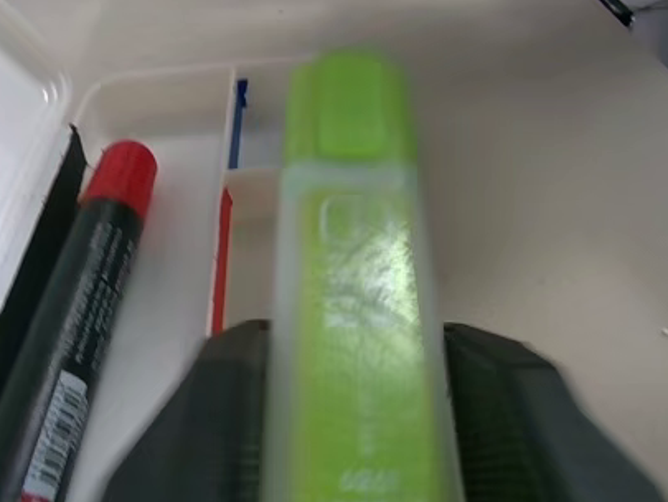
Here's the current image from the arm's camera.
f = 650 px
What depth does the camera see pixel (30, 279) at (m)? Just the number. 0.147
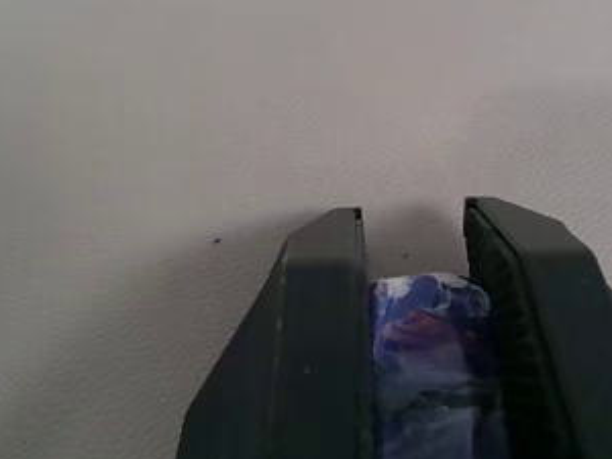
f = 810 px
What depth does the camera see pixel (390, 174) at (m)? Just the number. 0.110
